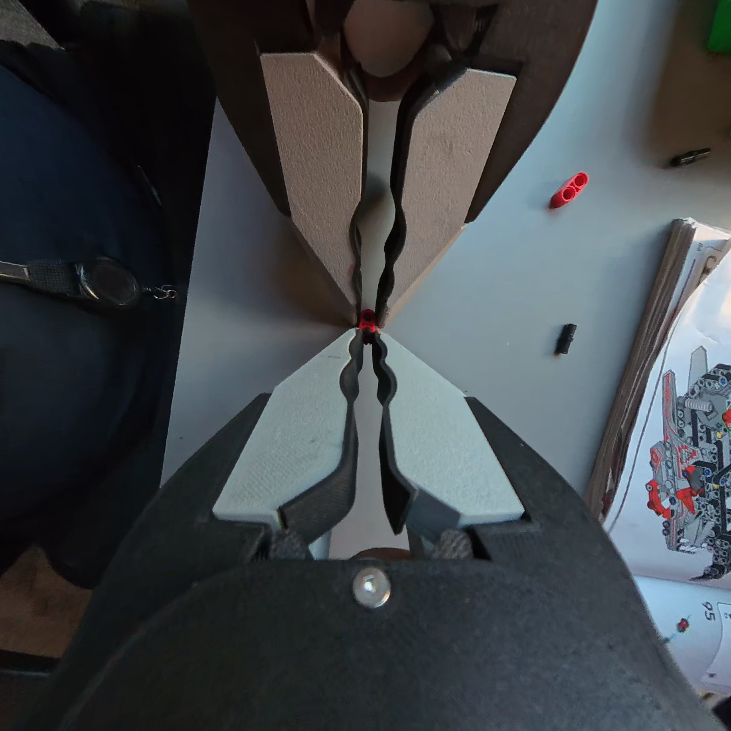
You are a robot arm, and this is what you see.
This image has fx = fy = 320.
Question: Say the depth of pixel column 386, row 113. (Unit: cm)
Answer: Roughly 15.2 centimeters from the viewpoint.

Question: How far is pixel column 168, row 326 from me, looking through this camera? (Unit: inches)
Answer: 9.3 inches from the camera.

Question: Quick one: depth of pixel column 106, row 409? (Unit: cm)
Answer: Roughly 20.9 centimeters from the viewpoint.

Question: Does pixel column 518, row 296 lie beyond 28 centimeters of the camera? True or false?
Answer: false

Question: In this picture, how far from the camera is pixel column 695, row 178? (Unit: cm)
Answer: Roughly 16.2 centimeters.

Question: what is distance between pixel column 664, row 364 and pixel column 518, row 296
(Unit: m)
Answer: Best guess: 0.081 meters.

